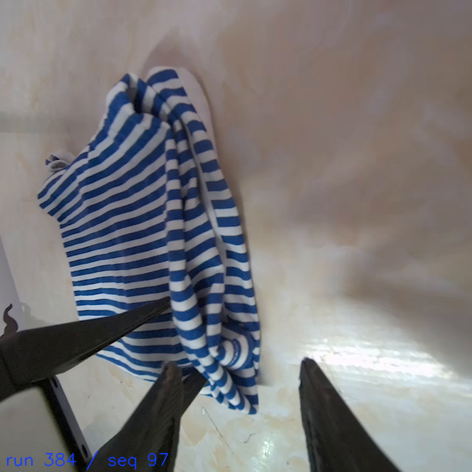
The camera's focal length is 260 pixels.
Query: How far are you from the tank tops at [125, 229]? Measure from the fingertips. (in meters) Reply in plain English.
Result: Distance from the fingertips to the tank tops at [125, 229]: 0.137 m.
